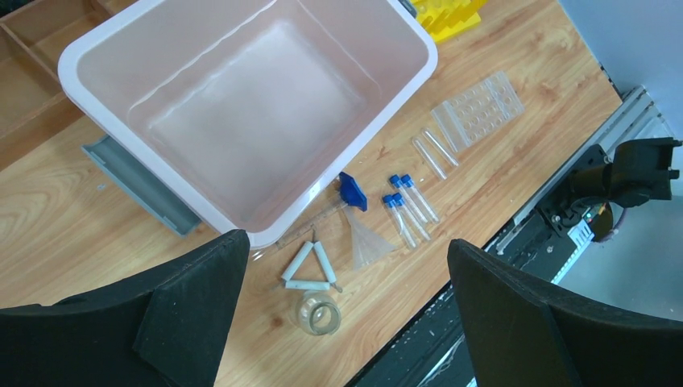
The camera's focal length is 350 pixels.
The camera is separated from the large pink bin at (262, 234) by 28.1 cm.
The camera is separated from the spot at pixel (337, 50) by 44.7 cm.
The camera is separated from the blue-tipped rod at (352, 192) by 42.6 cm.
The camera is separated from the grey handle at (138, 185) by 27.4 cm.
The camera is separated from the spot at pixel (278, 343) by 41.0 cm.
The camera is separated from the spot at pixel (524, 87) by 60.1 cm.
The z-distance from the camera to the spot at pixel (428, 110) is 52.9 cm.
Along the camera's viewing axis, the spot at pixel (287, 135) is 44.8 cm out.
